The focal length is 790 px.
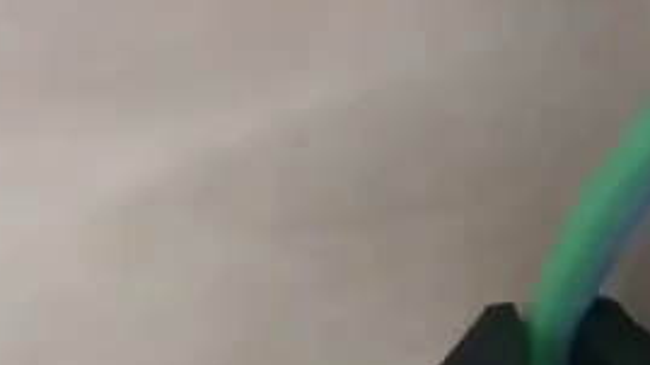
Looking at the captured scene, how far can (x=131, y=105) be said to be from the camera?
5.01 inches

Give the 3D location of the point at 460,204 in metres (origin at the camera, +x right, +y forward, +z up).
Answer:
(0.020, 0.113, -0.003)

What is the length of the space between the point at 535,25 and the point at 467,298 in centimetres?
4.1

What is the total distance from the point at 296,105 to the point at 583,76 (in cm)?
4.2

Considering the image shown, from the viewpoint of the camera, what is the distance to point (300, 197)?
0.12 metres

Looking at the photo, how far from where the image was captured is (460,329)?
0.379 ft

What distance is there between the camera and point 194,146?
12.5 cm

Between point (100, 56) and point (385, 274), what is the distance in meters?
0.06

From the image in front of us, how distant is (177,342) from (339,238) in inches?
1.31

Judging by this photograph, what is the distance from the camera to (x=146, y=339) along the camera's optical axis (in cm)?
13.3

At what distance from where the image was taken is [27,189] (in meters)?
0.14

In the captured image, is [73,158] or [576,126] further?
[73,158]

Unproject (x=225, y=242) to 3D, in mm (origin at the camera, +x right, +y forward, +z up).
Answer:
(-15, 126, -9)

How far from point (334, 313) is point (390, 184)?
0.073 ft

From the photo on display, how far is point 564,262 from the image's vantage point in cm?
9.9

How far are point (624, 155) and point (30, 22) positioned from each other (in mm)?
92

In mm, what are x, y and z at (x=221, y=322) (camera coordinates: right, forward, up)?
(-16, 128, -22)

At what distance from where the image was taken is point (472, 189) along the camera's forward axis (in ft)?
0.37

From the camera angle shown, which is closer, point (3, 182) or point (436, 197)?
point (436, 197)

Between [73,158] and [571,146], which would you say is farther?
[73,158]

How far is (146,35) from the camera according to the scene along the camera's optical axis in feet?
0.41
